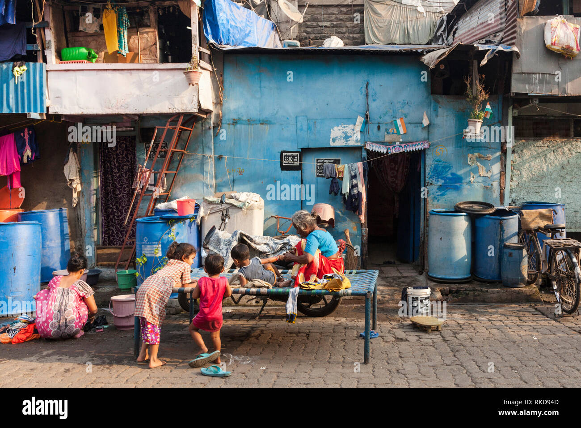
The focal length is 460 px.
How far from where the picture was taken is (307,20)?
13.8 m

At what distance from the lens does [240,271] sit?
5707 millimetres

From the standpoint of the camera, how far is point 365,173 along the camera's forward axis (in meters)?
9.20

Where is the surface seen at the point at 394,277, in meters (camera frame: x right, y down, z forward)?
(2.05, 1.24, 9.06)

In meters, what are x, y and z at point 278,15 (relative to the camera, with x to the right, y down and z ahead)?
(-0.35, -5.67, 13.20)

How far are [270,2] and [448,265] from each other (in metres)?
9.28

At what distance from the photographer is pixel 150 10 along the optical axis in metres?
9.24

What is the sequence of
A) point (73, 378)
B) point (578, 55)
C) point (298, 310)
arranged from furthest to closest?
point (578, 55) > point (298, 310) > point (73, 378)

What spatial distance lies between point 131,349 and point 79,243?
5064mm

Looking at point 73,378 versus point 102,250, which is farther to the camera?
point 102,250

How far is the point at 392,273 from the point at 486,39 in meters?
5.35

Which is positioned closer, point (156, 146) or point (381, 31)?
point (156, 146)

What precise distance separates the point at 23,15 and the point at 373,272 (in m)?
9.06

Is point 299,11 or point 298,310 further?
point 299,11

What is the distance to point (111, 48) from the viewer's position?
9.10m

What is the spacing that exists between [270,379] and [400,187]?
6.80 m

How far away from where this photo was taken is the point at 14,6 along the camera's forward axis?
28.5ft

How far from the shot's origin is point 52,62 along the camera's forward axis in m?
8.84

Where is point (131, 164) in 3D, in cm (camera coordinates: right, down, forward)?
(-340, -106, 982)

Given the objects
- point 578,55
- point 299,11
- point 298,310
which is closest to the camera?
point 298,310

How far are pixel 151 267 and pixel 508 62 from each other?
764cm

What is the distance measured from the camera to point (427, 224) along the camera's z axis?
9.36m

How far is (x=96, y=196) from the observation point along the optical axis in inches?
386
